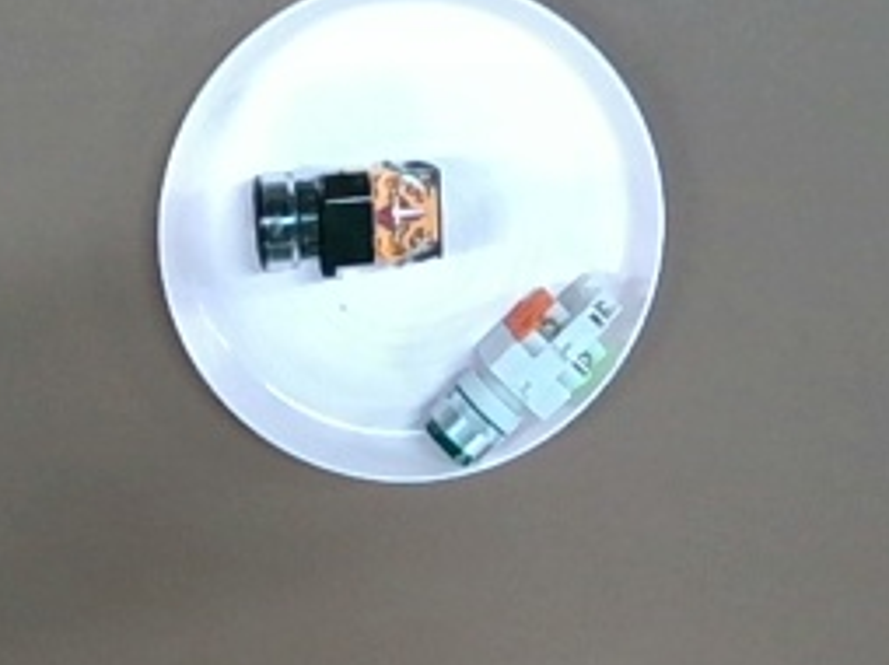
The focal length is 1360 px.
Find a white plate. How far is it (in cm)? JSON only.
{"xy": [439, 68], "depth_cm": 48.9}
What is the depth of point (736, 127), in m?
0.499
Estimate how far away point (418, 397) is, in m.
0.529
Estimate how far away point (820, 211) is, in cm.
50.9
